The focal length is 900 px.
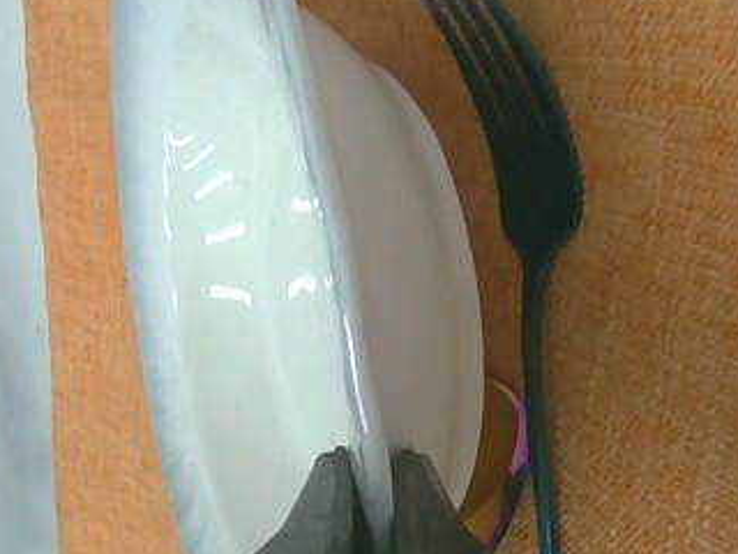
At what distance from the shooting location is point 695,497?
16.3cm

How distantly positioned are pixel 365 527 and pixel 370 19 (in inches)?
5.61

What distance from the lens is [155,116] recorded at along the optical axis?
0.248 m

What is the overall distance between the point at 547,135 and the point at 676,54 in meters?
0.030

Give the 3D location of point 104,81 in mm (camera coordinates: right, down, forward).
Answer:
(-97, -71, 341)

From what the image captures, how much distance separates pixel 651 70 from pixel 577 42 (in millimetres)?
18

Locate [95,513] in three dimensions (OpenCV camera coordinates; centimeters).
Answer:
(-12.7, 11.0, 41.1)

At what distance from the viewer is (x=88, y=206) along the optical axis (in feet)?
1.222

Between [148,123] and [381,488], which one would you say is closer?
[381,488]

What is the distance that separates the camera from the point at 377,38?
0.734 feet

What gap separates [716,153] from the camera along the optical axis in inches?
6.11

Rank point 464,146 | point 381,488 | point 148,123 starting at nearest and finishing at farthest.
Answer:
point 381,488
point 464,146
point 148,123

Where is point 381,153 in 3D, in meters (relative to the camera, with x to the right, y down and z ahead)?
(0.002, -0.022, 0.163)

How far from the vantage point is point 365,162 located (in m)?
0.156

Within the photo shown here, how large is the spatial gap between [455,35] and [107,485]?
284mm

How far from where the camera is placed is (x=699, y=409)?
16.1 cm

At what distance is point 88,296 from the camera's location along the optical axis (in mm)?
386

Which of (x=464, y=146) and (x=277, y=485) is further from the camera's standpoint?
(x=277, y=485)

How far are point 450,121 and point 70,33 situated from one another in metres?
0.203

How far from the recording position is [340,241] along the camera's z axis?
0.430ft

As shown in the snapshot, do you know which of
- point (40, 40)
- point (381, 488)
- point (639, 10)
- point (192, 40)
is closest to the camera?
point (381, 488)

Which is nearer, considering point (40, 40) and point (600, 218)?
point (600, 218)

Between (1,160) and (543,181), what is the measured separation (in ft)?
1.326
